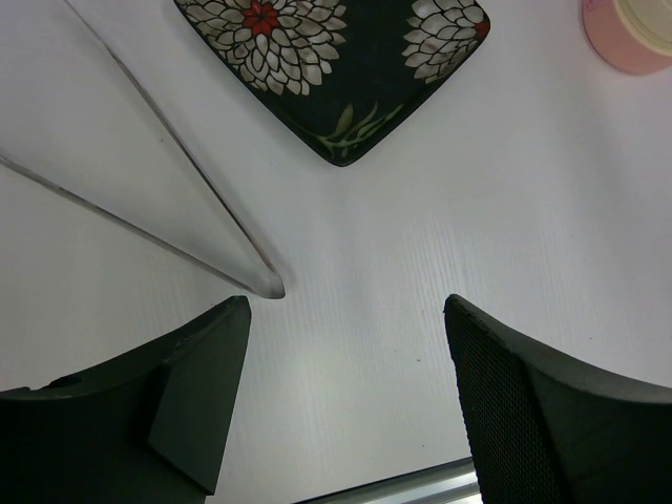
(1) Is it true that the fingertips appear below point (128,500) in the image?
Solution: no
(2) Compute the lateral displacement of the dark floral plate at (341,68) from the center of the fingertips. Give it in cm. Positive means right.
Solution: -0.3
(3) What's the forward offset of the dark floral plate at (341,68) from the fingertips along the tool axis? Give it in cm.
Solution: 25.2
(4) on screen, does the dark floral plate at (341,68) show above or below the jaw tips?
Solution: above
